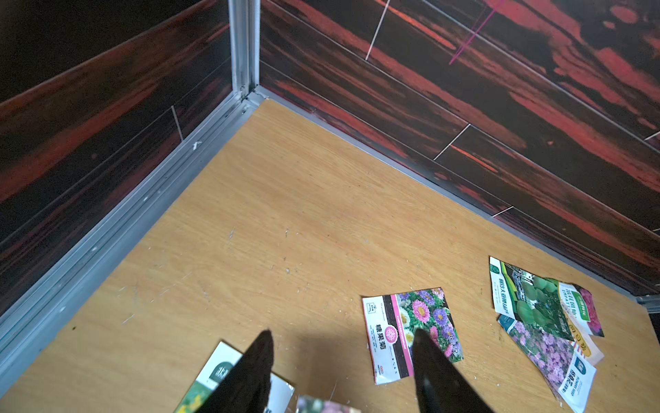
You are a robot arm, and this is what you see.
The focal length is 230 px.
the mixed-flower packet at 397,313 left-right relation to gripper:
right
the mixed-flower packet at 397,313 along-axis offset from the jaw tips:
216mm
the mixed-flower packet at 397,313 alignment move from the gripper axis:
right: 101mm, down: 239mm
